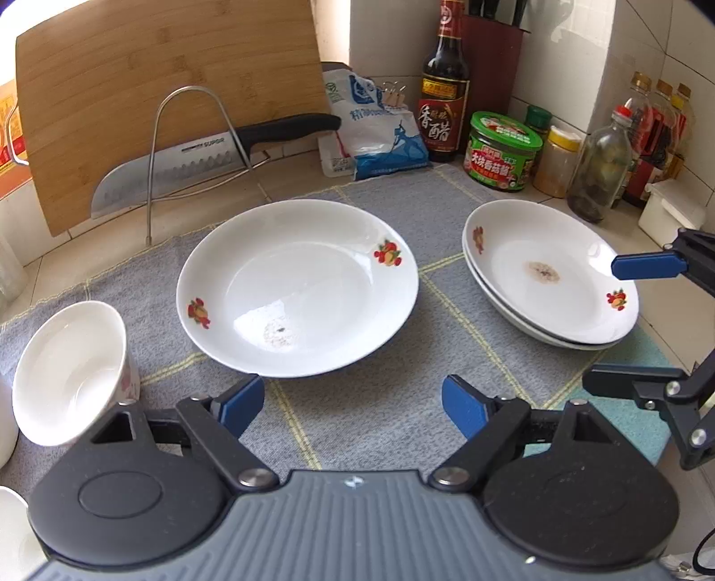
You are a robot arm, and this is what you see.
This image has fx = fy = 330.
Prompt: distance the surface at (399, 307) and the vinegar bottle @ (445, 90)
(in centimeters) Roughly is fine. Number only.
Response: 32

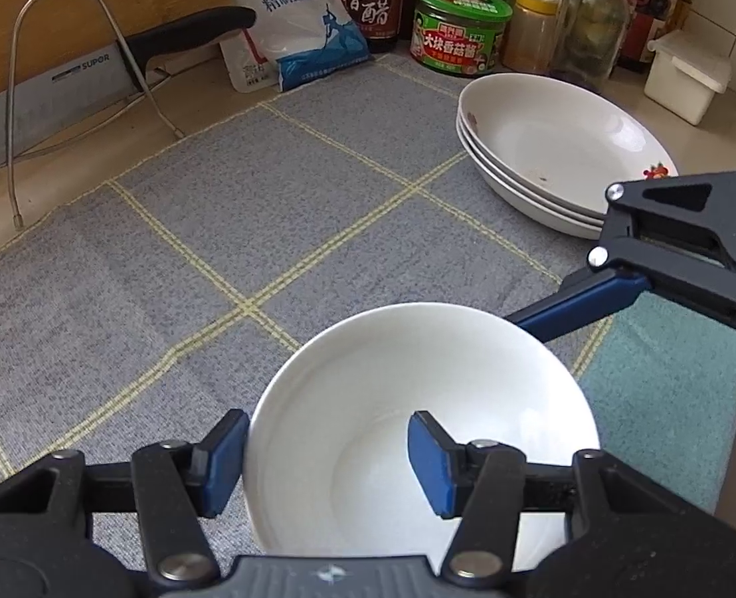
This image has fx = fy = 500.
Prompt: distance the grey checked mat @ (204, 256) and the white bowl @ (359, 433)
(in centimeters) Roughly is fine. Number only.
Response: 16

